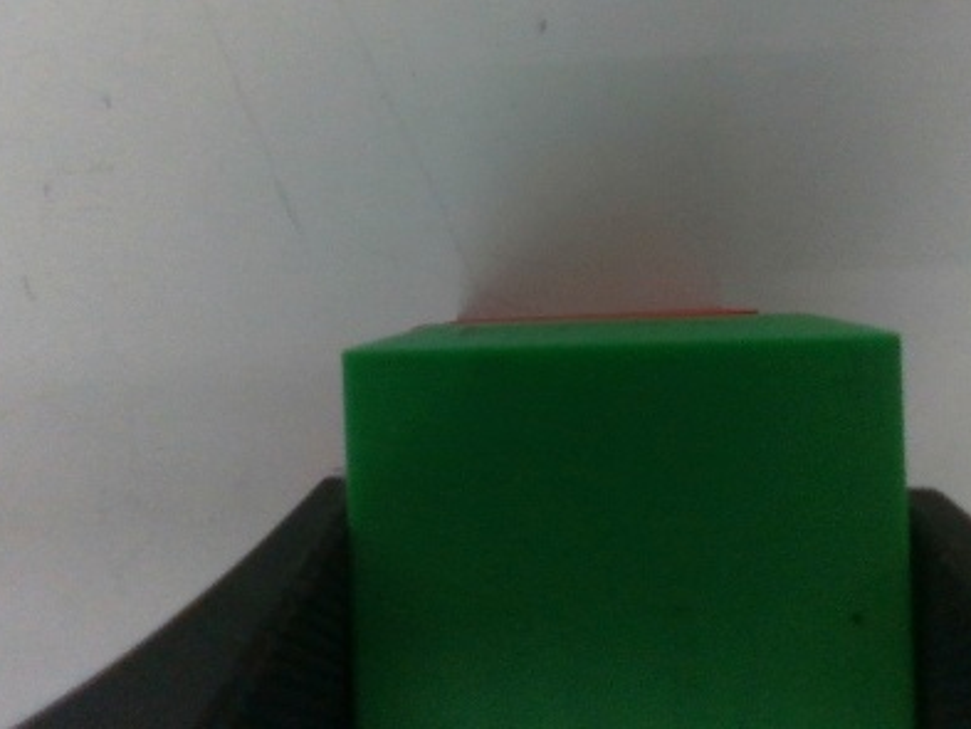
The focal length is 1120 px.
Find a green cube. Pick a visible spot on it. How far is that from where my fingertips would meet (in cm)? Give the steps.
Where the fingertips would meet: at (621, 579), depth ≈ 11.9 cm
Green cube: at (633, 505), depth ≈ 10.7 cm
Forward = object depth - fingertip depth = 10.7 - 11.9 = -1.2 cm
Right of the fingertips ≈ 0.1 cm
Down from the fingertips ≈ -1.0 cm
Distance = √(forward² + right² + down²) = √((-1.2)² + 0.1² + (-1.0)²) = 1.6 cm
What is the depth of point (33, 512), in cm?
20.9
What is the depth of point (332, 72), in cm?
20.5
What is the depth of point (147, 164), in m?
0.206
